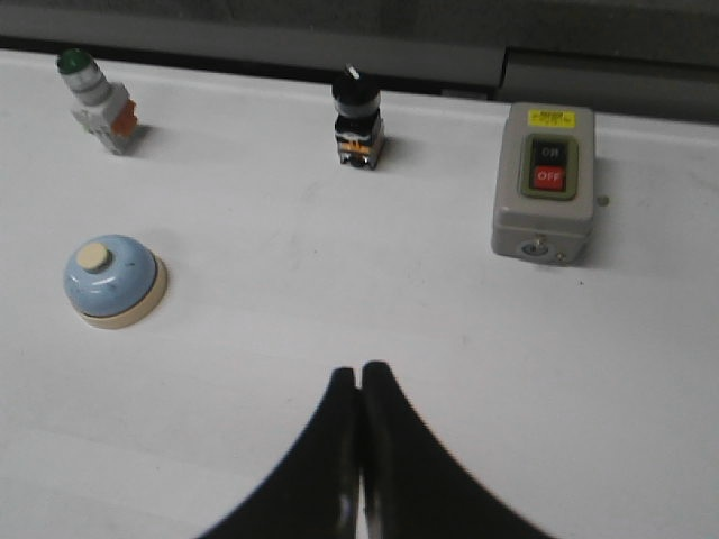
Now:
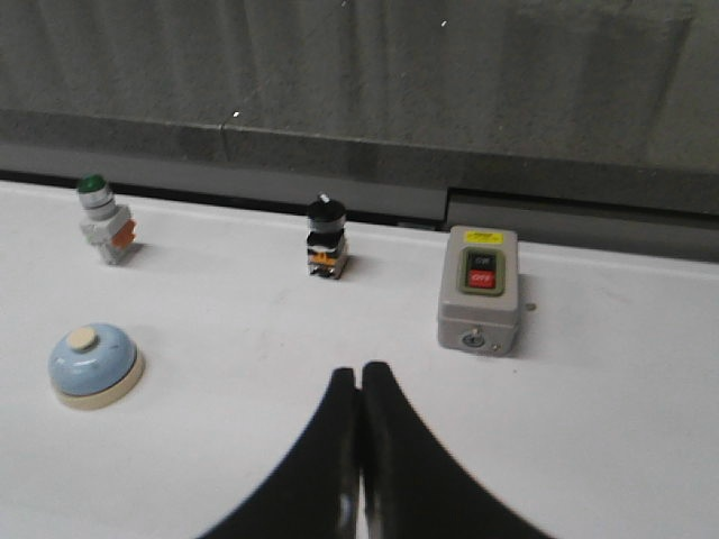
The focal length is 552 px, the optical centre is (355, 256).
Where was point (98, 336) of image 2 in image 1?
[111, 253]
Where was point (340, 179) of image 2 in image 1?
[373, 37]
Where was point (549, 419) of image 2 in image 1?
[618, 340]
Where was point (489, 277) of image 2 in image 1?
[558, 176]
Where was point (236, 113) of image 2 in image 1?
out of view
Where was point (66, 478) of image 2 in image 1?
[99, 409]
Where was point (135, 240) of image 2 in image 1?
[139, 123]
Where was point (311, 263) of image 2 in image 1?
[342, 151]
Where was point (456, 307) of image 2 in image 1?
[517, 214]
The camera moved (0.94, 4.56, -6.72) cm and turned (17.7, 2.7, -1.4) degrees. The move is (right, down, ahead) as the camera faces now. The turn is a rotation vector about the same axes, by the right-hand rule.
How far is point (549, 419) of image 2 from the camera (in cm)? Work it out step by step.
Match in image 1: (618, 340)
Lens distortion: small
Without the rotation = (618, 340) rotated by (-17.7, -2.7, 1.4) degrees = (607, 532)
Parallax in y = 532 − 419 = 113 px
Pixels from centre = 532 − 256 = 276 px
Depth = (focal length × move down − pixels from centre × move ahead) / parallax = (552 × 4.56 − 276 × (-6.72)) / 113 = (2517.12 − (-1854.72)) / 113 = 4371.84 / 113 = 38.7 cm
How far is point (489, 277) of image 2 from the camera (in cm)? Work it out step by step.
Match in image 1: (558, 176)
Lens distortion: small
Without the rotation = (558, 176) rotated by (-17.7, -2.7, 1.4) degrees = (529, 352)
Parallax in y = 352 − 277 = 75 px
Pixels from centre = 352 − 256 = 96 px
Depth = (focal length × move down − pixels from centre × move ahead) / parallax = (552 × 4.56 − 96 × (-6.72)) / 75 = (2517.12 − (-645.12)) / 75 = 3162.24 / 75 = 42.2 cm
